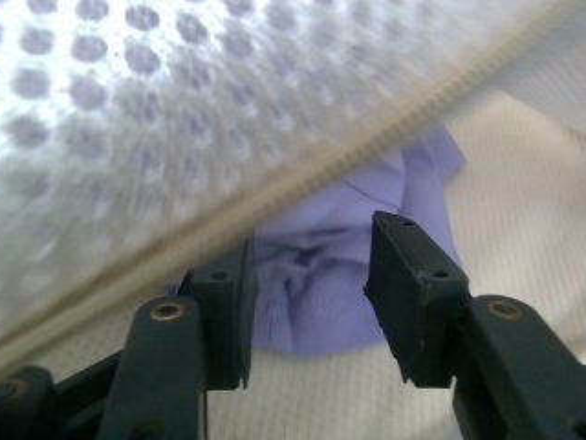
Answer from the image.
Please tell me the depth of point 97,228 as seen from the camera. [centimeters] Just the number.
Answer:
7.9
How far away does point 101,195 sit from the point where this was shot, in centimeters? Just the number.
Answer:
7.9
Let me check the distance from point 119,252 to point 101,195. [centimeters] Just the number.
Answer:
1.2
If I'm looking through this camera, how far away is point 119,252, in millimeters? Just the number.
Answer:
80
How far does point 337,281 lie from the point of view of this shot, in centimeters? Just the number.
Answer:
16.6
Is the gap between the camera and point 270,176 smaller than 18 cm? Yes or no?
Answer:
yes
